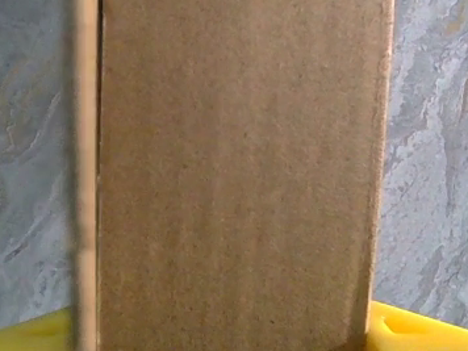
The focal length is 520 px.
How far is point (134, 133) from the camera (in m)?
0.064
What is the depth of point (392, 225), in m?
0.239
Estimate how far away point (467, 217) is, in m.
0.247
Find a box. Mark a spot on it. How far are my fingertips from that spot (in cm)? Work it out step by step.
Where the fingertips would meet: pixel (221, 331), depth ≈ 9.3 cm
Box: pixel (235, 137), depth ≈ 6.5 cm
Ahead = object depth - fingertip depth = 6.5 - 9.3 = -2.8 cm
Right of the fingertips ≈ 0.1 cm
Down from the fingertips ≈ -3.5 cm
Straight-line distance = √(ahead² + right² + down²) = √((-2.8)² + 0.1² + (-3.5)²) = 4.5 cm
